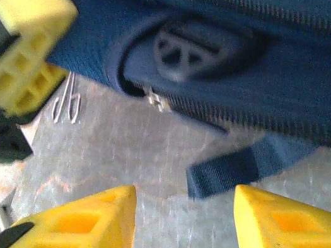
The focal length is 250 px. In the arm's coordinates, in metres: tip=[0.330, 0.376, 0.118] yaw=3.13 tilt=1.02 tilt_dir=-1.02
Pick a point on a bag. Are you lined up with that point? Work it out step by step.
Bag: pixel (264, 49)
Going straight down, the gripper lands at: (283, 195)
Gap right in the image ≈ 0.033 m, after correcting for the viewing angle (in raw pixels, the point is left of the landing spot)
Gap up in the image ≈ 0.055 m
Image right, in the arm's axes = (cos(yaw), sin(yaw)) = (cos(3.13), sin(3.13)) = (-1.000, 0.012)
Image up, in the arm's axes = (-sin(yaw), cos(yaw)) = (-0.012, -1.000)
Move = gap right × image right + gap up × image up = 0.033 × (-1.000, 0.012) + 0.055 × (-0.012, -1.000) = (-0.034, -0.055) m
Goal = tip + move = (0.330, 0.376) + (-0.034, -0.055) = (0.296, 0.321) m
Length of the move = √((-0.034)² + (-0.055)²) = 0.065 m
Lined up (within 0.02 m)? 0.065 ≥ 0.02, so no
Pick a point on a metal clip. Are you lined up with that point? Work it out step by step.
Metal clip: pixel (74, 120)
Going straight down, the gripper lands at: (283, 195)
Gap right in the image ≈ -0.307 m
Gap up in the image ≈ 0.109 m
Image right, in the arm's axes = (cos(yaw), sin(yaw)) = (cos(3.13), sin(3.13)) = (-1.000, 0.012)
Image up, in the arm's axes = (-sin(yaw), cos(yaw)) = (-0.012, -1.000)
Move = gap right × image right + gap up × image up = -0.307 × (-1.000, 0.012) + 0.109 × (-0.012, -1.000) = (0.306, -0.113) m
Goal = tip + move = (0.330, 0.376) + (0.306, -0.113) = (0.636, 0.263) m
Length of the move = √(0.306² + (-0.113)²) = 0.326 m
Lined up (within 0.02 m)? 0.326 ≥ 0.02, so no
